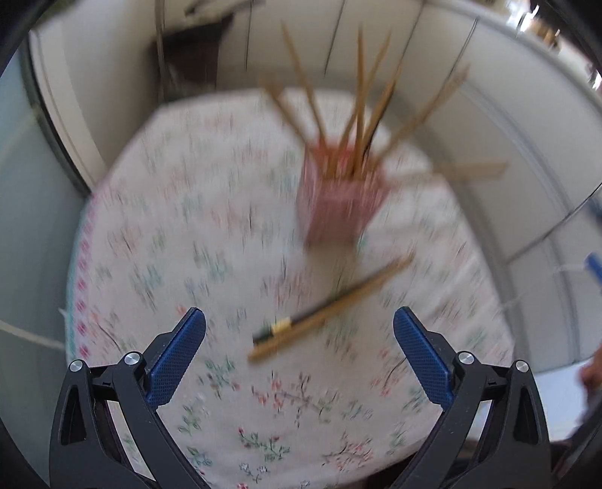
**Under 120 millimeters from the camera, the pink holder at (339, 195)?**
No

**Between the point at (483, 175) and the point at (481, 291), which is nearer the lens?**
The point at (481, 291), it seems.

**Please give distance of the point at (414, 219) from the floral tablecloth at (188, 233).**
Around 309 millimeters.

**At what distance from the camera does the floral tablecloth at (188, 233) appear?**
That's 250 millimeters.

